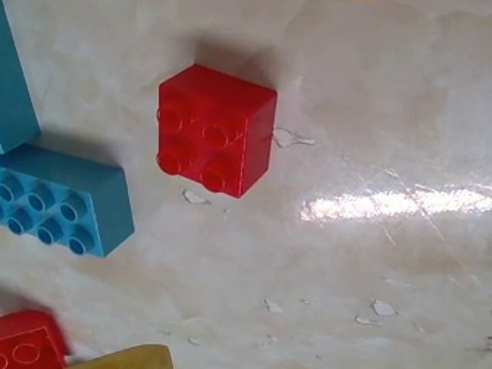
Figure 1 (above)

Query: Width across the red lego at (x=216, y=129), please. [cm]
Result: 3.6
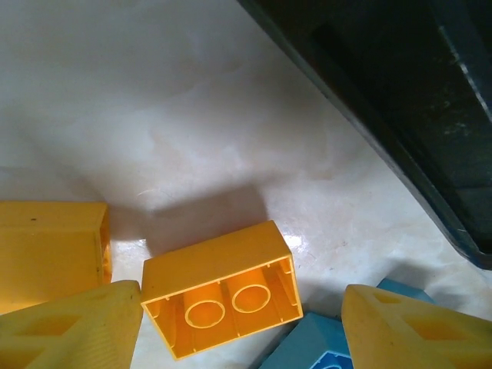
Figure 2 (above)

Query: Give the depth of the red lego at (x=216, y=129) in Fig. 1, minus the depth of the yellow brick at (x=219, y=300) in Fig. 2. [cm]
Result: 8.0
